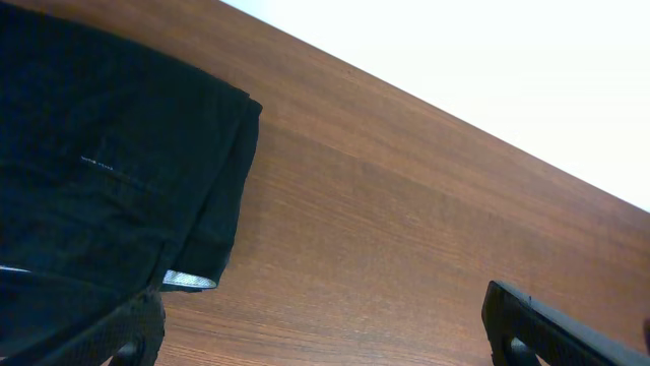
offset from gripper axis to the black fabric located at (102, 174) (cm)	20.2 to the left, 5.0 down
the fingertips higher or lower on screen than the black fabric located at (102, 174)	lower
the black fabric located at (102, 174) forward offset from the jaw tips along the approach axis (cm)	19.6
